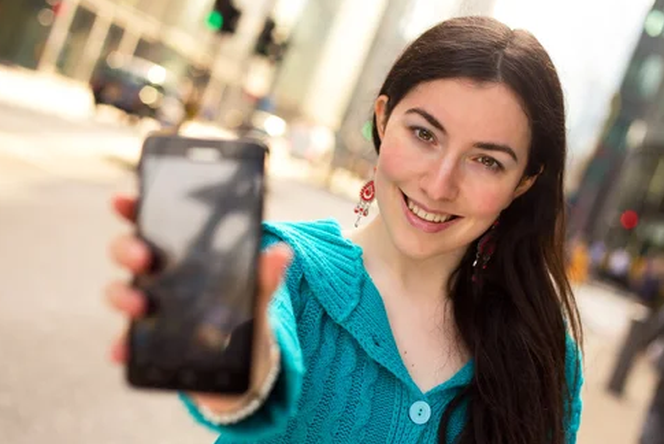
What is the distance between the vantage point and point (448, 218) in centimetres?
200

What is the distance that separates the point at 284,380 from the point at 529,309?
1.06m

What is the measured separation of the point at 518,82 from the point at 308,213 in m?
18.8

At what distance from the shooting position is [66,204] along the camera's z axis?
1038 cm

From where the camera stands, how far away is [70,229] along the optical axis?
9.20m

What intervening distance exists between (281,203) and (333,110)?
58467 millimetres

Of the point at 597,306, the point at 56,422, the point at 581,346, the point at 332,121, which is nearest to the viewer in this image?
the point at 581,346

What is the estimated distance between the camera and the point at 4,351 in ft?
17.7

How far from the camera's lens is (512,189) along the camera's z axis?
2.07m

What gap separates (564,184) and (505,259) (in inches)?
9.8

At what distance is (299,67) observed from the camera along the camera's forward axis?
71408 millimetres

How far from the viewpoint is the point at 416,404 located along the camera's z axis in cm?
188

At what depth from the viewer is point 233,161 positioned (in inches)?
49.7

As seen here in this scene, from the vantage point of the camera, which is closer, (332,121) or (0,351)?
(0,351)

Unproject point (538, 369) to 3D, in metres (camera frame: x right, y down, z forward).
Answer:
(0.50, 0.36, 2.16)

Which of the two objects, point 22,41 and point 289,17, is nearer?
point 22,41

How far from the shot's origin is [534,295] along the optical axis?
91.2 inches

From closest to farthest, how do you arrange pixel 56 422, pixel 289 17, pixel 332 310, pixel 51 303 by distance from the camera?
1. pixel 332 310
2. pixel 56 422
3. pixel 51 303
4. pixel 289 17

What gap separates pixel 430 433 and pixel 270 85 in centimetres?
6497

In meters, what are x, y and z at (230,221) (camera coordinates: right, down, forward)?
(-0.14, 0.00, 1.25)

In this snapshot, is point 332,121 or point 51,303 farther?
point 332,121

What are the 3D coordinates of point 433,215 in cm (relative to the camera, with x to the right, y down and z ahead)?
(22, -1, 197)

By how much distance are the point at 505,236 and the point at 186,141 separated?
1.31m
